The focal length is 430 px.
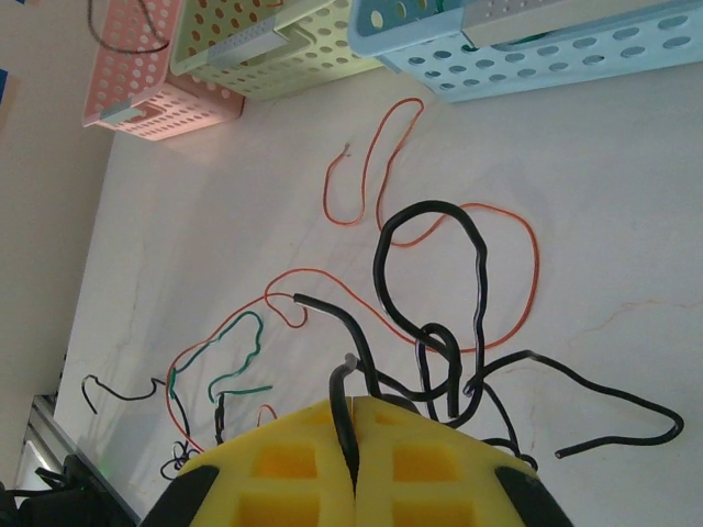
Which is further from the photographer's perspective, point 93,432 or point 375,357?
point 93,432

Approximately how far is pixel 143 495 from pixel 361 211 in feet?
1.191

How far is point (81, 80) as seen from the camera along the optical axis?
71.0cm

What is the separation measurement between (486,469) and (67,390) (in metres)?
0.704

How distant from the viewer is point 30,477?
646 mm

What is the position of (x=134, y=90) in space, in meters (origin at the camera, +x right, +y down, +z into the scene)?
(-0.263, -0.212, 0.524)

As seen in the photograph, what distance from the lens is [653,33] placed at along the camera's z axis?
0.526 ft

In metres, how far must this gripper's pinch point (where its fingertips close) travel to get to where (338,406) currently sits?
0.014

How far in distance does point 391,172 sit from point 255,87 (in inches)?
6.18

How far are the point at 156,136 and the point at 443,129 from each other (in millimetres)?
390

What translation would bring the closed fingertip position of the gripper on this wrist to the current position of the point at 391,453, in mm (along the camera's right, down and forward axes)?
(5, -3, -25)

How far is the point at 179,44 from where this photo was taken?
0.347 m

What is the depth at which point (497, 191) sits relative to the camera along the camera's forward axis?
0.763ft

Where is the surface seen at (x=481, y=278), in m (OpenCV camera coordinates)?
(0.070, 0.008, 0.227)

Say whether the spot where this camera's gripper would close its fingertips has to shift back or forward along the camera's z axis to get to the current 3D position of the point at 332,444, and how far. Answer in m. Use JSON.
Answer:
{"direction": "back", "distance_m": 0.023}

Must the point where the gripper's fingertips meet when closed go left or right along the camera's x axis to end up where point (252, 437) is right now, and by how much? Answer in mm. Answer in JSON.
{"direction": "left", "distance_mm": 18}

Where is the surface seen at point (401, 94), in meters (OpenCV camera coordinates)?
(0.035, -0.113, 0.289)

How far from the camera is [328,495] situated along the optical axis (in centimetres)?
5.7

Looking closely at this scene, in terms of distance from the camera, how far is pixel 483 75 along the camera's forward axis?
215mm

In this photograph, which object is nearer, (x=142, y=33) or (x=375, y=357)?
(x=375, y=357)

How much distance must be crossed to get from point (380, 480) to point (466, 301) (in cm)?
18.3

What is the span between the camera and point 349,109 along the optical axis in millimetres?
320

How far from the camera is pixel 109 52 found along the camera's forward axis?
50.3 centimetres

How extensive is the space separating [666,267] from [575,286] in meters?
0.036

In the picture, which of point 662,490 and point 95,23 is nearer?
point 662,490

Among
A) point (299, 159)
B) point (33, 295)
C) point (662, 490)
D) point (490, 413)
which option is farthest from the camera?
point (33, 295)

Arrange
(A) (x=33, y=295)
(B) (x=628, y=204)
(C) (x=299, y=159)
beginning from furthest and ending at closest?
(A) (x=33, y=295), (C) (x=299, y=159), (B) (x=628, y=204)
